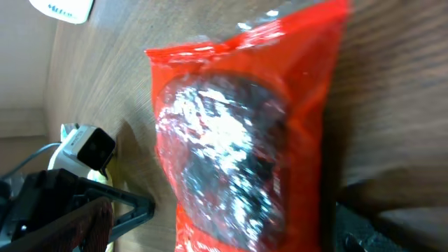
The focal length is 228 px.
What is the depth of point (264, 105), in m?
0.07
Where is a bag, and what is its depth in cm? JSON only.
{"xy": [238, 140], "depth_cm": 8.0}
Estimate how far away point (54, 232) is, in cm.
6.4
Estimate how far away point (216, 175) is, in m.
0.09
